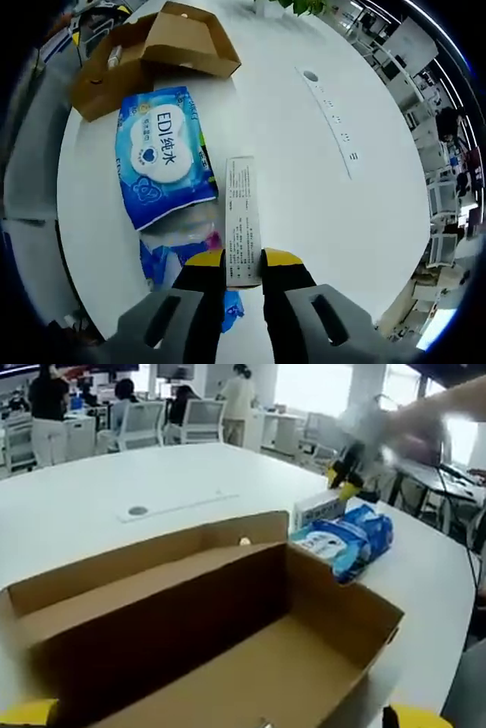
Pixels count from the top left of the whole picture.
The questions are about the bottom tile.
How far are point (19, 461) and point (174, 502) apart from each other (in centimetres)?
273.8

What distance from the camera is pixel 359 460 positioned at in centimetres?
48.8

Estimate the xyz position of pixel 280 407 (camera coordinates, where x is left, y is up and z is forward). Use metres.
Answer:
(-0.652, 2.348, 4.523)

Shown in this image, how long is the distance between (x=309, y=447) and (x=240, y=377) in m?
1.547

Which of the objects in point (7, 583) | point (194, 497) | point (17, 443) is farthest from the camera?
point (17, 443)

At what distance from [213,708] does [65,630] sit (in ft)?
0.467

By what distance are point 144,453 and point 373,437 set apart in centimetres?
84.8

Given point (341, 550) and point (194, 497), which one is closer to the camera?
point (341, 550)

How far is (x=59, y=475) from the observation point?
2.476 feet

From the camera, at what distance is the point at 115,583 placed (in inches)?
12.98

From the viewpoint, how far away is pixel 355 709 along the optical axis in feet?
0.786

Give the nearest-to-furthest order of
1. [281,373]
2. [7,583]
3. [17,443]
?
[7,583]
[17,443]
[281,373]

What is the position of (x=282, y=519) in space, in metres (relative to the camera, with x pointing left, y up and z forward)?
(-0.047, 0.031, 0.341)

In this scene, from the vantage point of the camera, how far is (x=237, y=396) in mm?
3264

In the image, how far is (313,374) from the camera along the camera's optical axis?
4.238 meters

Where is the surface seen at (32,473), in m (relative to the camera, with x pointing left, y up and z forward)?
(0.691, 0.259, 0.766)

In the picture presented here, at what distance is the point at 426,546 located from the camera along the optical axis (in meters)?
0.623

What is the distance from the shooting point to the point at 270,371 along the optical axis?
15.340 feet

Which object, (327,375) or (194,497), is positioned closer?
(194,497)

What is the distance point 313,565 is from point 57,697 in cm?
27.6

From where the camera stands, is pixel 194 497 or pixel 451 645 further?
pixel 194 497

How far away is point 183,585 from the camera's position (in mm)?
241

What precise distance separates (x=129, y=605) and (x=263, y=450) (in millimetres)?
4693
